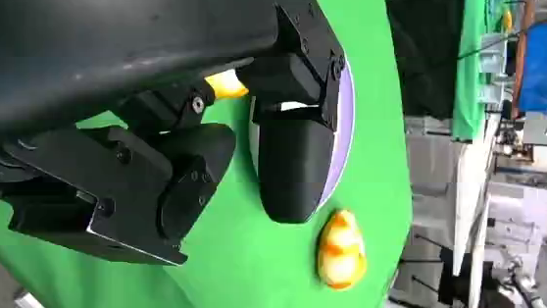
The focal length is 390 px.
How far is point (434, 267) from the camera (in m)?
2.639
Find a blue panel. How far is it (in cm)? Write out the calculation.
Position in the image: (539, 62)
Edge pixels: (535, 111), (545, 21)
Apparent size = sqrt((545 - 535)**2 + (111 - 21)**2) = 91 px
Real size ~ 24.3 cm
Distance from the camera = focal length * real size / apparent size = 390 * 24.3 / 91 = 104.1 cm
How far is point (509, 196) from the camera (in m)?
3.066
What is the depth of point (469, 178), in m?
1.325
